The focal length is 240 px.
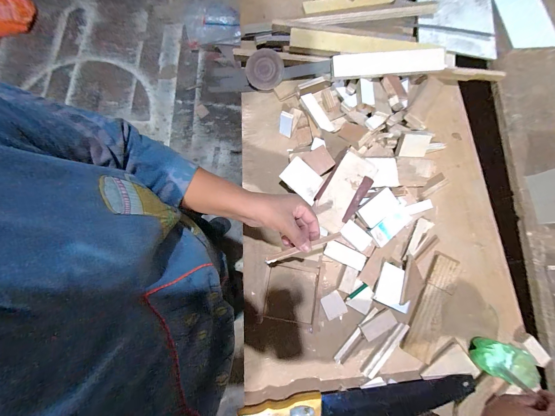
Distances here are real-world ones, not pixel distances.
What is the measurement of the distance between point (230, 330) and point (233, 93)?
4.698 feet

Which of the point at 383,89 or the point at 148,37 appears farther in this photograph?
the point at 148,37

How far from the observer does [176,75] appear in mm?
1481

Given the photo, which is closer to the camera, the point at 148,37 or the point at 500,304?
the point at 500,304

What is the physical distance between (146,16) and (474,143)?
1.963m

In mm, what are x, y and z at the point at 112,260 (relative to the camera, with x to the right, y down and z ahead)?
(-147, 47, 210)

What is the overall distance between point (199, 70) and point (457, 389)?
1.779 metres

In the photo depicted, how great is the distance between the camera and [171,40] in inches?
60.22

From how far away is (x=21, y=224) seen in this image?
0.536 feet

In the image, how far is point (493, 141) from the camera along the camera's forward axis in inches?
21.64

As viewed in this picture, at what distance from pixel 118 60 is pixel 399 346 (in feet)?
6.541

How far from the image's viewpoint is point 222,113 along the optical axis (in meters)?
1.409

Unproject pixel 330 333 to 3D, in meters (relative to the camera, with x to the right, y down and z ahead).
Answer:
(0.100, 0.236, 0.444)

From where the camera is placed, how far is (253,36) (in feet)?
1.906

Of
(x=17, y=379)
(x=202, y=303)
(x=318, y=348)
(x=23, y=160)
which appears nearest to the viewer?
(x=17, y=379)

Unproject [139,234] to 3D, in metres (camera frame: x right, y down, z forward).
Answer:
(-0.142, 0.027, 0.244)

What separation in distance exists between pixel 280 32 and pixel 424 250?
580mm

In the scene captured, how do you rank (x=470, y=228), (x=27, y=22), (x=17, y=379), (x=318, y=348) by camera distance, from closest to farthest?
(x=17, y=379) < (x=318, y=348) < (x=470, y=228) < (x=27, y=22)

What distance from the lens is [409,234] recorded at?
49.1 cm

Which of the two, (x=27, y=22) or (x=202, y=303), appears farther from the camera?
(x=27, y=22)

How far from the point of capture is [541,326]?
0.451 m

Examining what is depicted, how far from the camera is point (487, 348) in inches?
16.24

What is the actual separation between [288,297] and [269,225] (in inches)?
7.38
